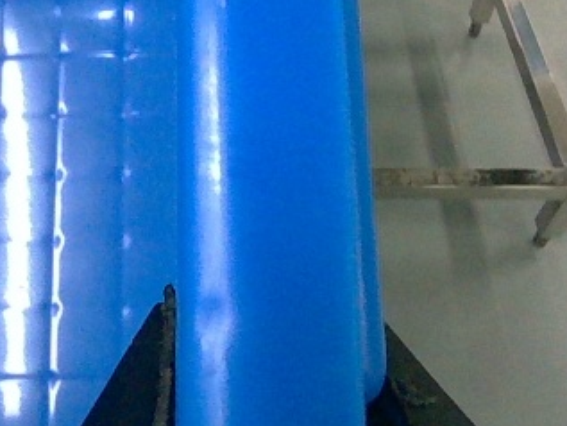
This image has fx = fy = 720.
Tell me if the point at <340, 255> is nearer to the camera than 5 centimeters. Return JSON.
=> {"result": false}
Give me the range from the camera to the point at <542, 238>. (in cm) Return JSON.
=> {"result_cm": 132.8}
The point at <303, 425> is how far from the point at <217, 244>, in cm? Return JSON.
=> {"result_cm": 1.7}
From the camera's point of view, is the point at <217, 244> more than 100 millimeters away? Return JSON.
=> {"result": false}
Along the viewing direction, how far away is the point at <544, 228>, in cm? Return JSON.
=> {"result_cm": 130.7}
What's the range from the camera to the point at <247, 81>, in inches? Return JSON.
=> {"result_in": 2.7}
